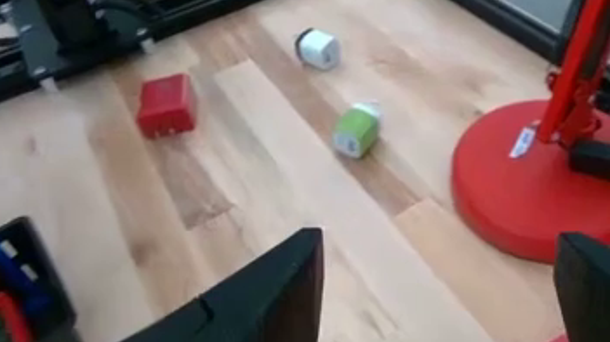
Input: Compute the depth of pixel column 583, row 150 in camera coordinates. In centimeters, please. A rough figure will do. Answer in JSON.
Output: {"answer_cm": 36}
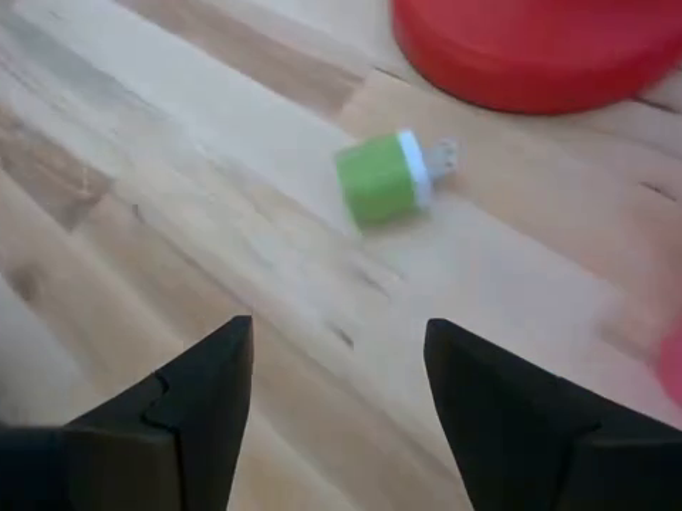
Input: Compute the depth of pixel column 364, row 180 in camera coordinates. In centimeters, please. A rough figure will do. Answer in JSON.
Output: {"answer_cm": 19}
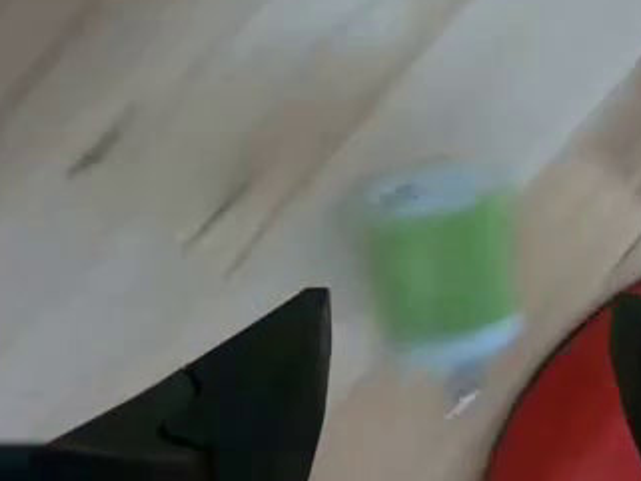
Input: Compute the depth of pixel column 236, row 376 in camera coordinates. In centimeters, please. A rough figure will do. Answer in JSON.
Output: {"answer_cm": 8}
